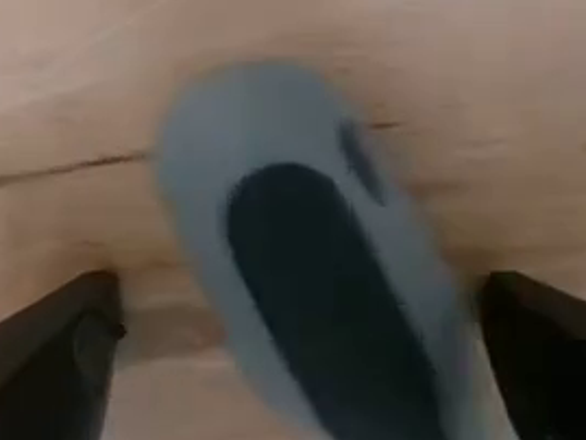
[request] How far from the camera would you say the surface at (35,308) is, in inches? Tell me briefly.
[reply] The distance between the lens and the surface at (35,308) is 3.4 in.
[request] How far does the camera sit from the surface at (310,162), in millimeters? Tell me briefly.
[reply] The camera sees the surface at (310,162) at a depth of 104 mm.
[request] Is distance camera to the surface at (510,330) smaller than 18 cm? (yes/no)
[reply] Yes
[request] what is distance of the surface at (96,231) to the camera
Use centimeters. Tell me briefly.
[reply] Measured from the camera, the surface at (96,231) is 10.6 cm away.
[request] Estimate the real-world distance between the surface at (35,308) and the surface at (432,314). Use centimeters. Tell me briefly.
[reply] The distance separating the surface at (35,308) and the surface at (432,314) is roughly 5.9 cm.
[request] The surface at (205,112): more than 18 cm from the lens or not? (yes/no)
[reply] No
